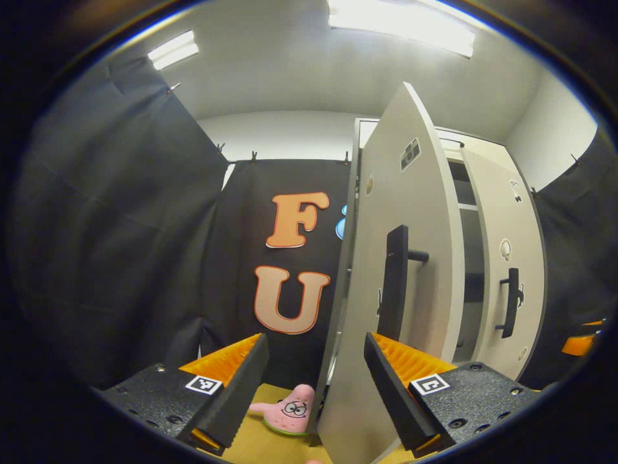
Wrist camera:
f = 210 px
Estimate how far the spot at x=336, y=92 lies from the spot at x=268, y=82 in the physical scene.
[A] 33 cm
[B] 98 cm
[C] 168 cm
[D] 57 cm
-> D
Estimate how far the spot at x=156, y=267 lies from the spot at x=340, y=151 in the physical scene.
[A] 62 cm
[B] 129 cm
-> B
Estimate how far the spot at x=481, y=298 lies from the spot at x=170, y=218 in the physical scene.
[A] 166 cm
[B] 116 cm
-> B
Depth estimate for the spot at x=340, y=151, please.
[A] 30 cm
[B] 129 cm
[C] 63 cm
-> B
Can you tell how much farther the camera is from the spot at x=336, y=92 than from the spot at x=156, y=267?
[A] 114 cm
[B] 74 cm
[C] 48 cm
[D] 176 cm
-> B
I'd like the distance from the camera to the spot at x=202, y=263.
[A] 48 cm
[B] 142 cm
[C] 83 cm
[D] 244 cm
-> C
